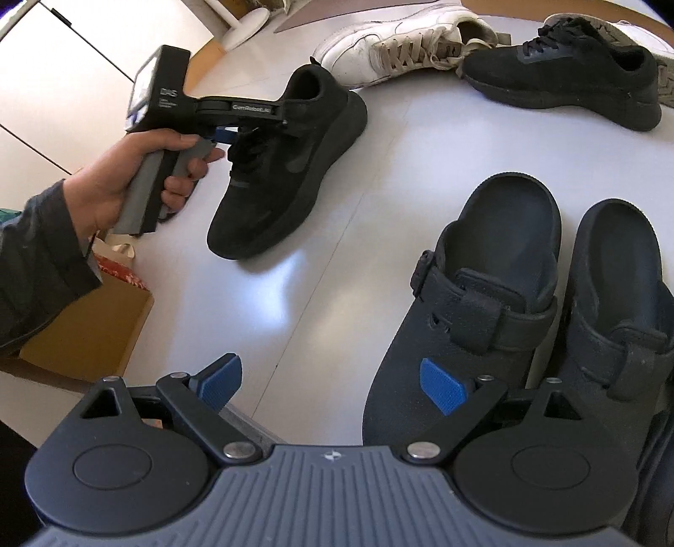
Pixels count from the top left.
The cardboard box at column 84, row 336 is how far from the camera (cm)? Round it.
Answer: Maybe 39 centimetres.
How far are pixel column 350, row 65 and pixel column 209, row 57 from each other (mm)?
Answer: Around 912 millimetres.
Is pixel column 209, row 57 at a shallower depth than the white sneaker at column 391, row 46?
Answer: no
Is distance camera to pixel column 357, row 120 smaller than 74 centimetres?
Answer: yes
